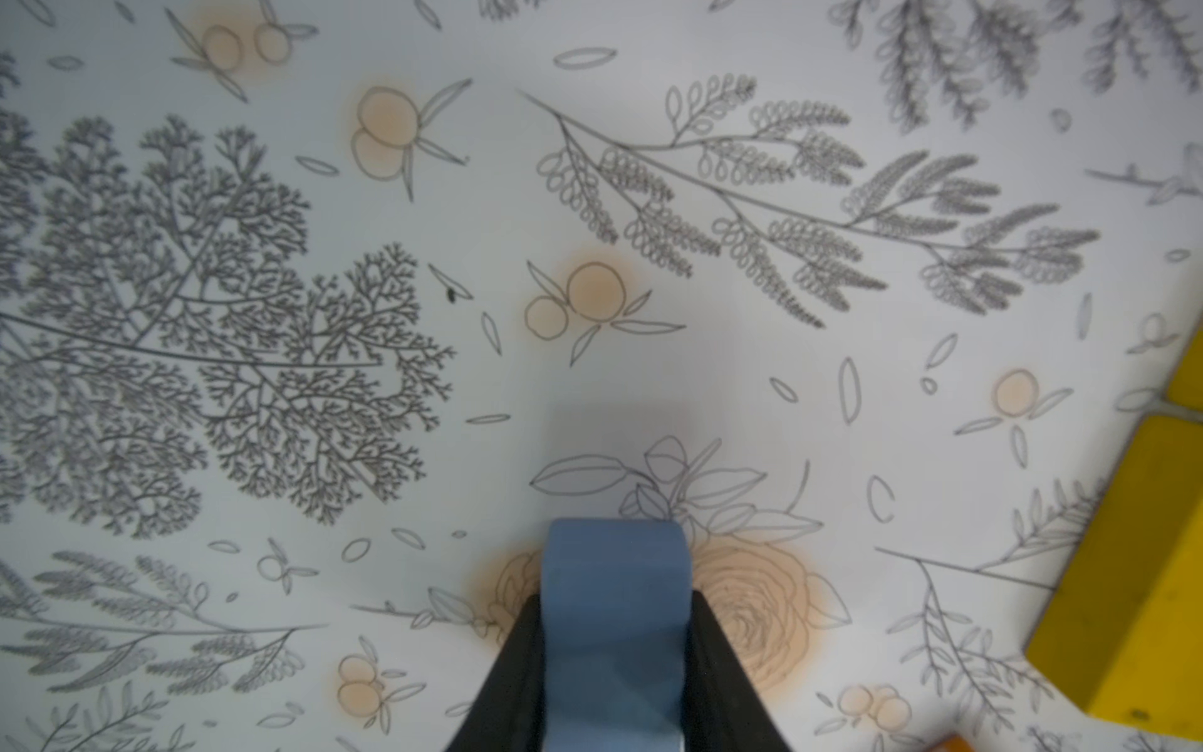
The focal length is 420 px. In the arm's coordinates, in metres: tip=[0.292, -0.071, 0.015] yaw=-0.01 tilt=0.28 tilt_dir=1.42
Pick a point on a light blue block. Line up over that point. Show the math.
Light blue block: pixel (615, 618)
Going straight down, the gripper lands at: (607, 613)
Gap right in the picture ~ 0.001 m
Gap up in the picture ~ 0.011 m
Picture right, in the arm's axes = (cos(yaw), sin(yaw)) = (cos(-0.01), sin(-0.01)) = (1.000, -0.010)
Picture up, in the arm's axes = (-sin(yaw), cos(yaw)) = (0.010, 1.000)
Move = gap right * picture right + gap up * picture up = 0.001 * (1.000, -0.010) + 0.011 * (0.010, 1.000) = (0.001, 0.011) m
Goal = tip + move = (0.292, -0.071) + (0.001, 0.011) = (0.293, -0.060) m
Length of the move = sqrt(0.001**2 + 0.011**2) = 0.011 m
Already lined up (within 0.02 m)? 0.011 < 0.02, so yes
